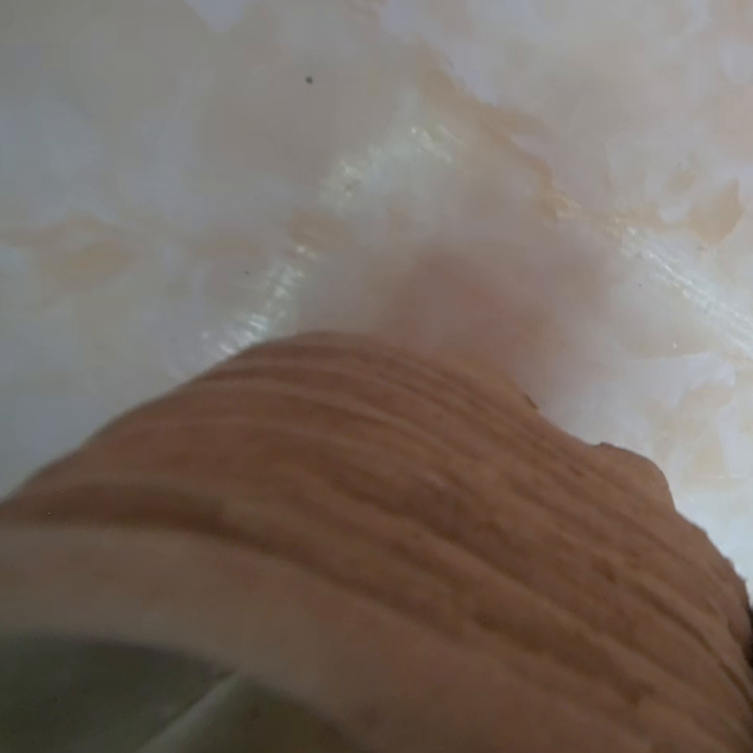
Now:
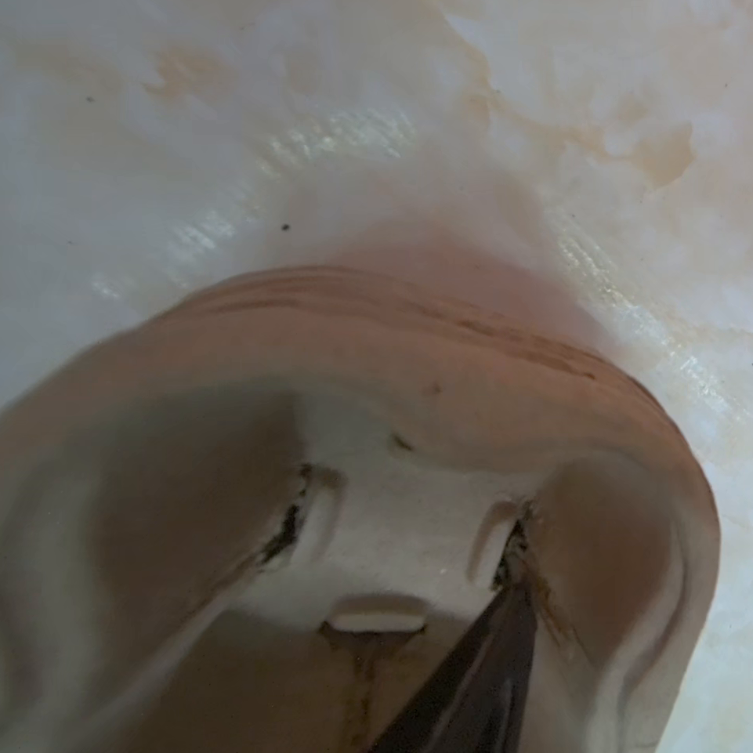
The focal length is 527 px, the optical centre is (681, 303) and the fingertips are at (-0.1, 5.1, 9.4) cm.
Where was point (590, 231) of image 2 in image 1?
[655, 297]
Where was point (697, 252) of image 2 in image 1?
out of view
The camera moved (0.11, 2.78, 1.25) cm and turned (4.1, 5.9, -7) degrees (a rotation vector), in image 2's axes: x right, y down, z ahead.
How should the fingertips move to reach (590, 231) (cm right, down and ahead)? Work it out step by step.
In image 1: (655, 297)
Lens distortion: small
Corrected for the turn = (655, 297) rotated by (-4.1, -5.9, 7) degrees = (599, 328)
Parallax in y = 328 - 231 = 97 px
Pixels from centre = 328 - 303 = 25 px
Depth = (focal length * move down - pixels from centre * move ahead) / parallax = (527 * 2.78 - 25 * 1.25) / 97 = (1465.06 - 31.25) / 97 = 1433.81 / 97 = 14.8 cm
Right of the camera = (x - centre x) * depth / focal length = (590 - 681) * 14.8 / 527 = -2.6 cm
Down from the camera = (y - centre y) * depth / focal length = (231 - 303) * 14.8 / 527 = -2.0 cm
Offset = (right, down, depth) - fingertips = (-2.6, -2.0, 14.8) - (-0.1, 5.1, 9.4) = (-2.5, -7.1, 5.4) cm
Would closing now pinch that exact spot? no
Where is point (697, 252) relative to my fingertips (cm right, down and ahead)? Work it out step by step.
In image 1: out of view, so can't triangulate
Depth by eye: about 17.0 cm
Right of the camera = (x - centre x) * depth / focal length = (697 - 681) * 17.0 / 527 = 0.5 cm
Down from the camera = (y - centre y) * depth / focal length = (252 - 303) * 17.0 / 527 = -1.6 cm
Offset = (right, down, depth) - fingertips = (0.5, -1.6, 17.0) - (-0.1, 5.1, 9.4) = (0.6, -6.7, 7.6) cm
Would closing now pinch that exact spot? no
